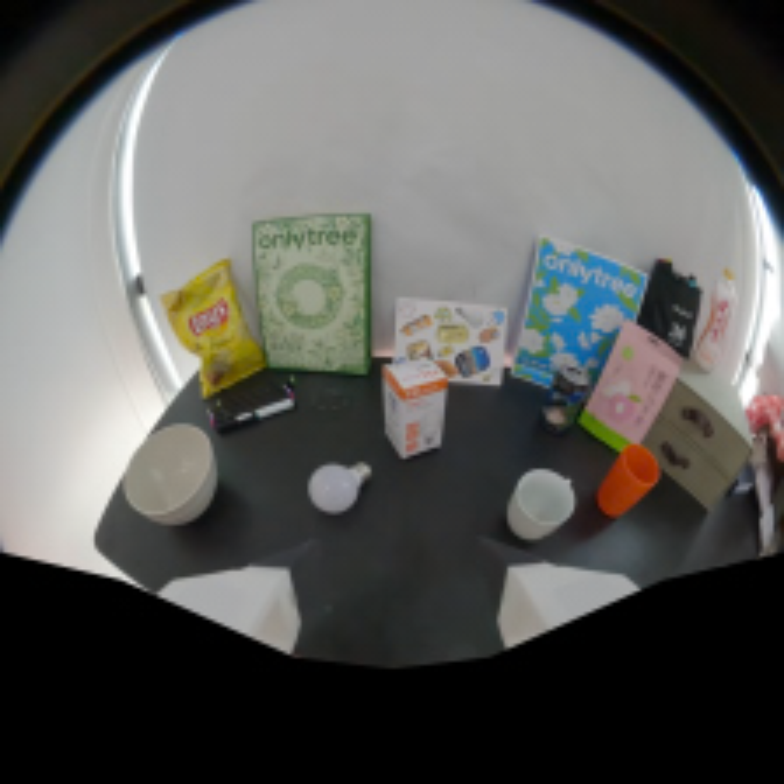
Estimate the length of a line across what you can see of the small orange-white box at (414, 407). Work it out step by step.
Physical size ≈ 12.4 cm
Edge pixels: (414, 362), (414, 453)
Apparent size = 453 − 362 = 91 px
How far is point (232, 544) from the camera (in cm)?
30.2
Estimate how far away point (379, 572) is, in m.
0.29
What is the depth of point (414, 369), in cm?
38.0
